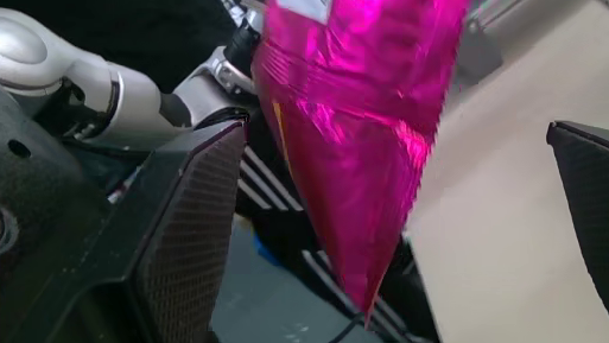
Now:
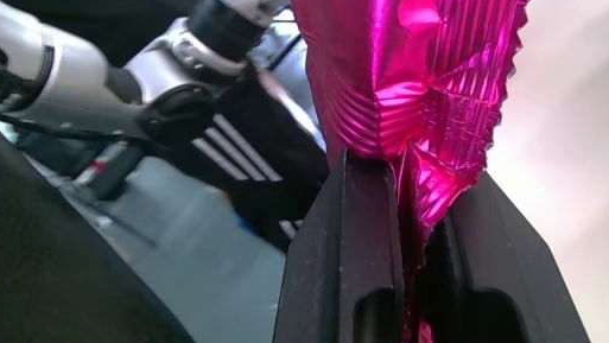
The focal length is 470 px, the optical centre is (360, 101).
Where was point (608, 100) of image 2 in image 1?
hidden
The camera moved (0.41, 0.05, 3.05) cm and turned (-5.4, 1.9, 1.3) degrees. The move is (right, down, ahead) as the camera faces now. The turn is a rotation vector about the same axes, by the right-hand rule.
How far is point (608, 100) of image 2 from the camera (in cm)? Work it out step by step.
Match in image 1: hidden, so can't triangulate
Estimated depth: about 30.0 cm
